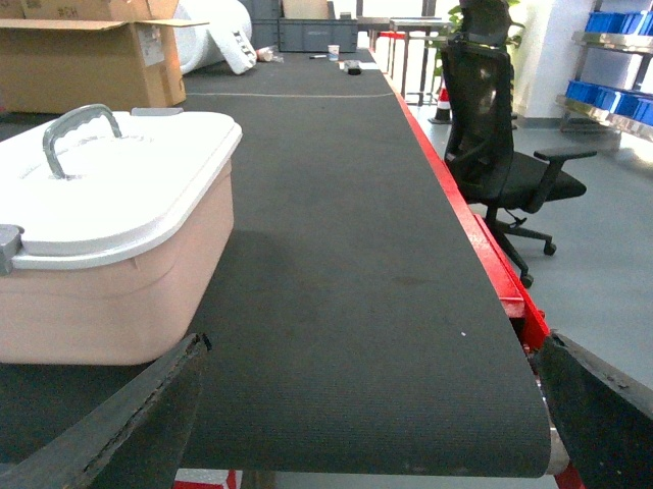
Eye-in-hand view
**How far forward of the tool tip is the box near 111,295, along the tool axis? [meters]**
0.166

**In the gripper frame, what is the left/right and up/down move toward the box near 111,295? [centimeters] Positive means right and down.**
(-17.6, 10.8)

